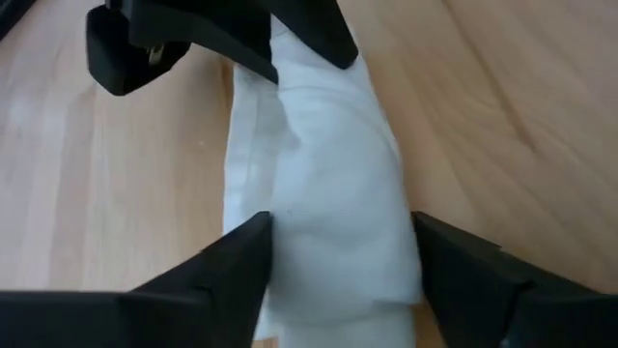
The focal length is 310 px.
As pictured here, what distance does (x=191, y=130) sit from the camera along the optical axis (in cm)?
18.5

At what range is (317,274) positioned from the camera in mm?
99

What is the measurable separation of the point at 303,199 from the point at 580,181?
0.269 feet

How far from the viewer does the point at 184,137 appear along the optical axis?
186 millimetres

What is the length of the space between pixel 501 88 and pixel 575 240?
5.3cm

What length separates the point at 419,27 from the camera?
0.129 metres

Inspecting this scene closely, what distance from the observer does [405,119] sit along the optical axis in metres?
0.121

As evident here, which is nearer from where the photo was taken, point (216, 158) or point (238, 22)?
point (238, 22)

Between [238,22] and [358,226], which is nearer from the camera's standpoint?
[358,226]

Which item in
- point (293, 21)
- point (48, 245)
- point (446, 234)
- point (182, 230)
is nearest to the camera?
point (446, 234)

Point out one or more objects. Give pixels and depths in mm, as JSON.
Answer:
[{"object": "roll", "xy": [337, 232], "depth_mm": 100}]

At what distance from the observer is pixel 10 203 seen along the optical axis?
11.33 inches

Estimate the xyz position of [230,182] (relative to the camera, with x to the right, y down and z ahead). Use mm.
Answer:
(-37, 2, 144)

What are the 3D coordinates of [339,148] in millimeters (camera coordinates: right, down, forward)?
(9, -10, 106)

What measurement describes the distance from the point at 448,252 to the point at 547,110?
60 mm

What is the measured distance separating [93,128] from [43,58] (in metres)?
0.195

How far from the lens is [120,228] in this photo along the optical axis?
0.630 ft

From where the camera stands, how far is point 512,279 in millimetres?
61
